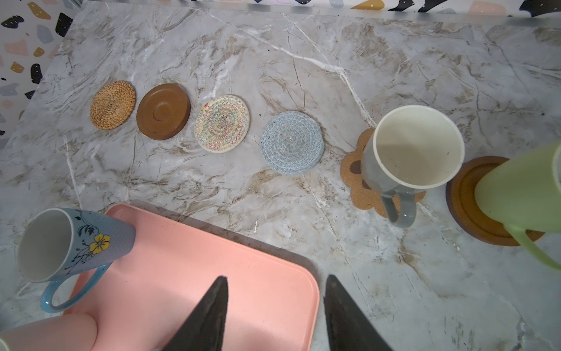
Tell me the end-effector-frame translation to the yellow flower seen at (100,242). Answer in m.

Move 0.236 m to the left, 0.110 m down and 0.139 m forward.

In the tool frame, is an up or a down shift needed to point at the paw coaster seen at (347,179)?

In gripper coordinates, pointing straight at the paw coaster seen at (347,179) requires the gripper to move down.

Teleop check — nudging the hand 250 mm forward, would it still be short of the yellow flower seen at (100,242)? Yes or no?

no

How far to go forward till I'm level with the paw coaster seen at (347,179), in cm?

Around 20.0 cm to go.

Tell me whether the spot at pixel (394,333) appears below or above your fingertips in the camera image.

The spot at pixel (394,333) appears below the fingertips in the camera image.

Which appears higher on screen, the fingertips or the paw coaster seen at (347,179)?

The paw coaster seen at (347,179) is higher in the picture.

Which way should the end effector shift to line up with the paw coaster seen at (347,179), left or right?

That's right.

